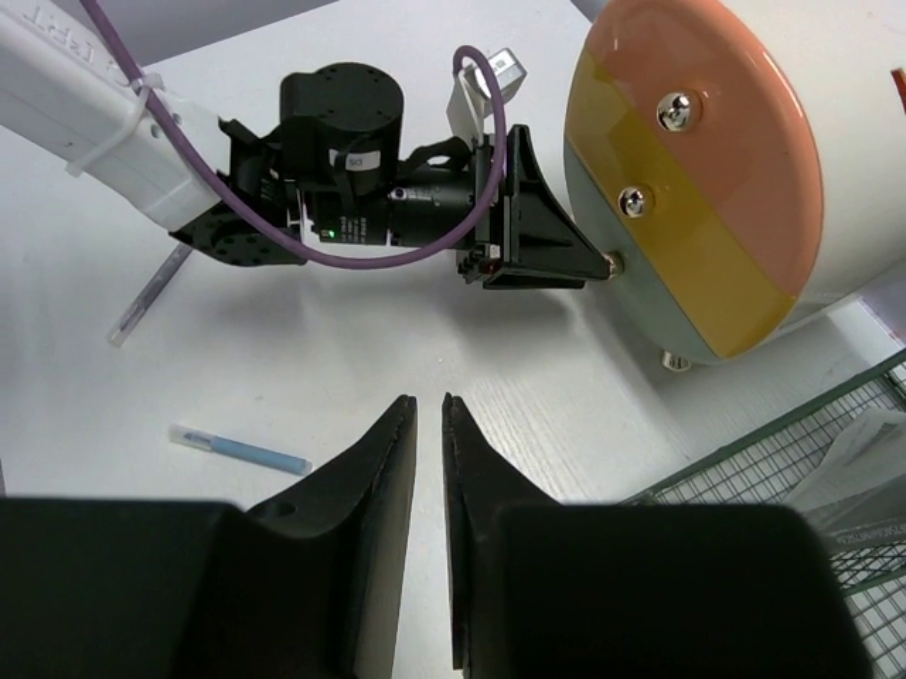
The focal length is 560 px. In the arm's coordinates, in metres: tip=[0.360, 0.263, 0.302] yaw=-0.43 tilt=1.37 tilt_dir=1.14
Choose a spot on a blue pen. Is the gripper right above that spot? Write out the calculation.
Blue pen: at (180, 434)
Spot straight below the gripper: (449, 554)
Error right in the picture: about -0.216 m
Error up in the picture: about 0.088 m
Picture right, in the arm's axes = (cos(yaw), sin(yaw)) = (cos(-0.43), sin(-0.43)) = (0.909, -0.417)
Picture up, in the arm's axes = (-sin(yaw), cos(yaw)) = (0.417, 0.909)
Move = error right * picture right + error up * picture up = -0.216 * (0.909, -0.417) + 0.088 * (0.417, 0.909) = (-0.160, 0.170) m
New position = tip + move = (0.360, 0.263) + (-0.160, 0.170) = (0.200, 0.433) m
Length of the move = sqrt((-0.160)^2 + 0.170^2) = 0.233 m
Lined up (within 0.02 m)? 0.233 >= 0.02, so no
